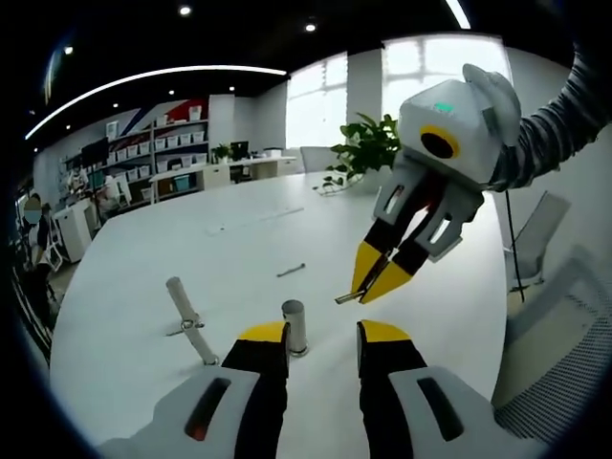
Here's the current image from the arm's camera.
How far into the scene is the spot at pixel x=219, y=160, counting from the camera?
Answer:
112.5 inches.
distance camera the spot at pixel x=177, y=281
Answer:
7.2 inches.
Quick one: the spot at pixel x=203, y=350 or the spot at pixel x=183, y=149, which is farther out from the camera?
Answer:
The spot at pixel x=183, y=149.
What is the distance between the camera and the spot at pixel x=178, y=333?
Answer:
7.2 inches.
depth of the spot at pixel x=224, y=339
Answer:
7.4 inches.
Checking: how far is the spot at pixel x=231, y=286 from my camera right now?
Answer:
11.0 inches.
